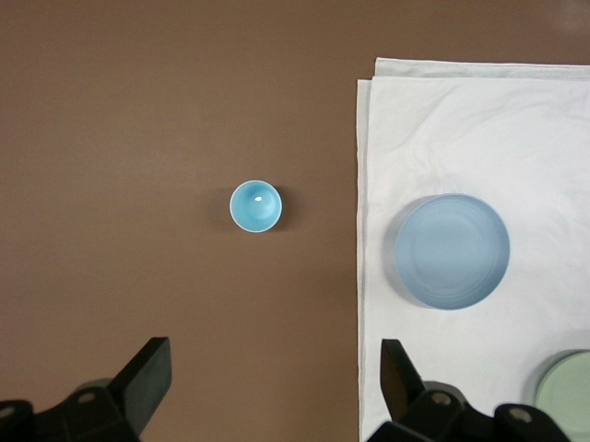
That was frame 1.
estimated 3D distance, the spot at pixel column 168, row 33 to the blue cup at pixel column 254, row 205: 31.4 cm
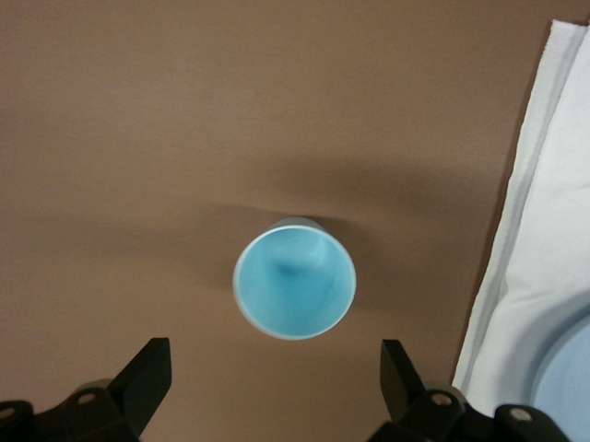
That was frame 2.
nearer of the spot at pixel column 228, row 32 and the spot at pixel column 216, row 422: the spot at pixel column 228, row 32
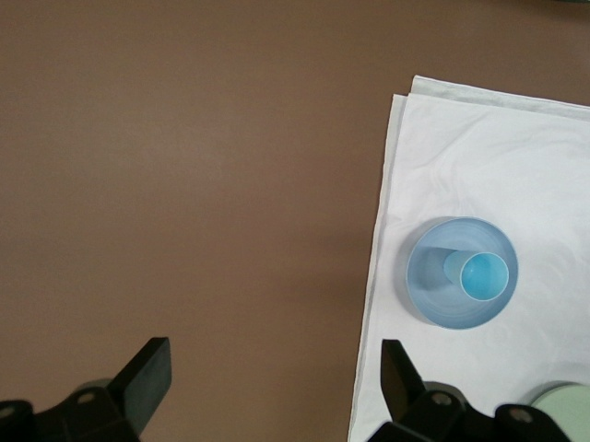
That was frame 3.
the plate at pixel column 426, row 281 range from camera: 62.3 cm
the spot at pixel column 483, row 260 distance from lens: 57.7 cm
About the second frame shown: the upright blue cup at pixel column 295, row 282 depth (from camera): 30.4 cm
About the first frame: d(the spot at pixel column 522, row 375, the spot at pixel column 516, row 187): 34.1 cm
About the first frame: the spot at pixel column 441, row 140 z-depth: 59.9 cm
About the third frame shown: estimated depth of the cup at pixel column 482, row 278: 57.9 cm
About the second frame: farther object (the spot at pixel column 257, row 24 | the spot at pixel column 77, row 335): the spot at pixel column 77, row 335
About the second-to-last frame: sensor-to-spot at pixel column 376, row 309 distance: 31.9 cm
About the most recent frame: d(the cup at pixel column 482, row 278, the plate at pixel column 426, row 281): 8.9 cm
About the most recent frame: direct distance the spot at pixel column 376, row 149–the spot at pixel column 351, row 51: 16.6 cm
